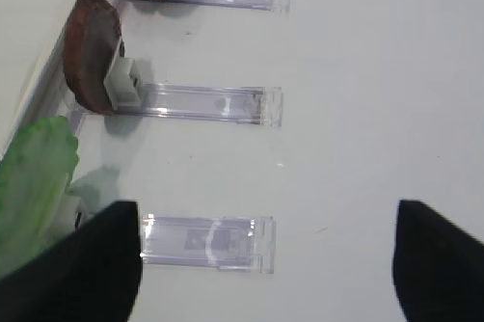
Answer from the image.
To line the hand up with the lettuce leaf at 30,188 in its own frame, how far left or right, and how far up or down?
Shift 13.1 centimetres to the left and 5.6 centimetres down.
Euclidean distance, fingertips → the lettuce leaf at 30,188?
Something like 19.2 centimetres.
